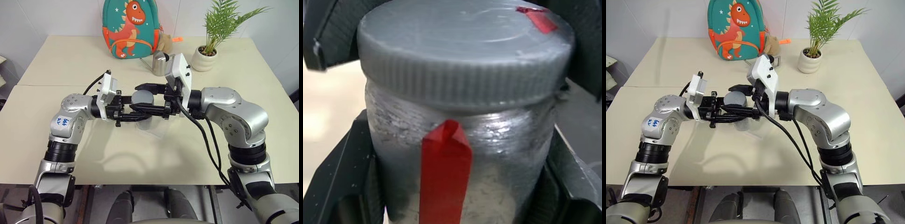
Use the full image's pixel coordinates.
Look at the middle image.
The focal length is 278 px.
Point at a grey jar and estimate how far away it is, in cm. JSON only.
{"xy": [495, 163], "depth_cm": 5.6}
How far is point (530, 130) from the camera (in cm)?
5.7
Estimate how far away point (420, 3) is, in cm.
6.8
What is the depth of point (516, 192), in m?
0.062
